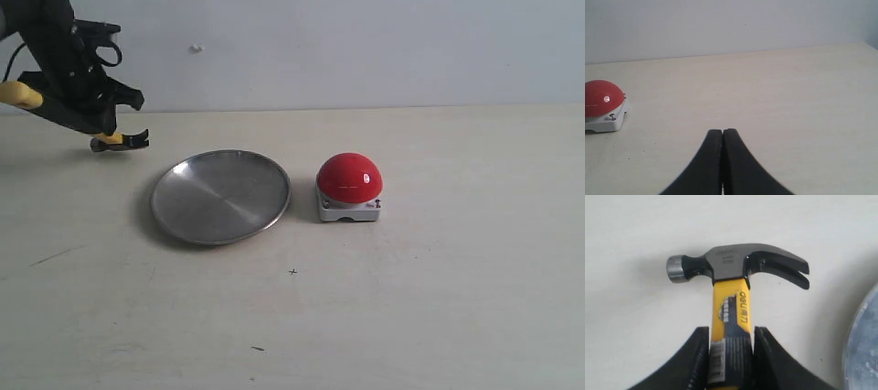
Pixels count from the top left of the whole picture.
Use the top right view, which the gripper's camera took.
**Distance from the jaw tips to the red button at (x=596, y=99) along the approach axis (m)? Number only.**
0.281

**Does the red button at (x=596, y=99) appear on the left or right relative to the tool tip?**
left

